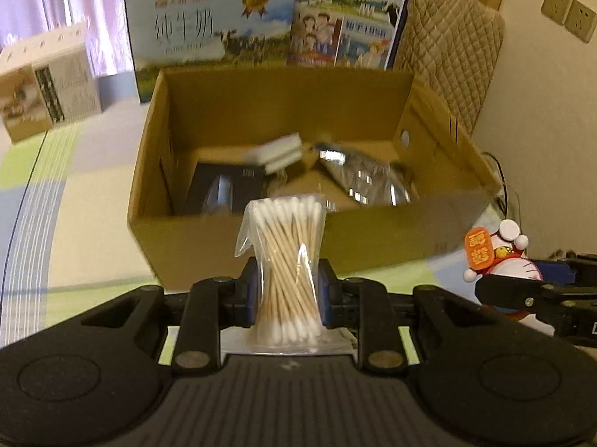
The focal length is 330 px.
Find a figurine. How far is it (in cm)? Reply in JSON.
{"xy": [498, 253], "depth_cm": 18.1}
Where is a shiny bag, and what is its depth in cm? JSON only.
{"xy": [361, 174], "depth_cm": 38.3}
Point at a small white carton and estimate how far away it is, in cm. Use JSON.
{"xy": [43, 90], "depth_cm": 39.0}
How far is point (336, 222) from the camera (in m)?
0.25
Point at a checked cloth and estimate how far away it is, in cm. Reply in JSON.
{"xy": [34, 192], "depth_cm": 36.3}
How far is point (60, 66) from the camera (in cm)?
38.3
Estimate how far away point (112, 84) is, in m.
0.54
